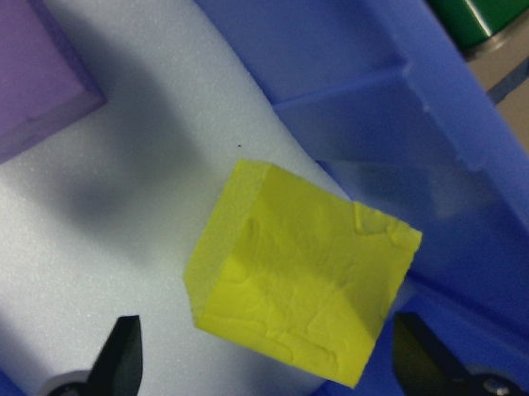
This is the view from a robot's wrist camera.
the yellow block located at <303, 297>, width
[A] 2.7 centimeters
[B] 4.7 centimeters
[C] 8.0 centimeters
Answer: C
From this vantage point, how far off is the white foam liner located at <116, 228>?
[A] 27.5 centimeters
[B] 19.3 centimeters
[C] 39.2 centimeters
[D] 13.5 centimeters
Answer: B
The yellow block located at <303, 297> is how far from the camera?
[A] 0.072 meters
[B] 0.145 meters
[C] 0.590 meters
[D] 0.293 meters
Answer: B
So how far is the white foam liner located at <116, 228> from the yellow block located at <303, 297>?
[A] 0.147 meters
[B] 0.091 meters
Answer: B
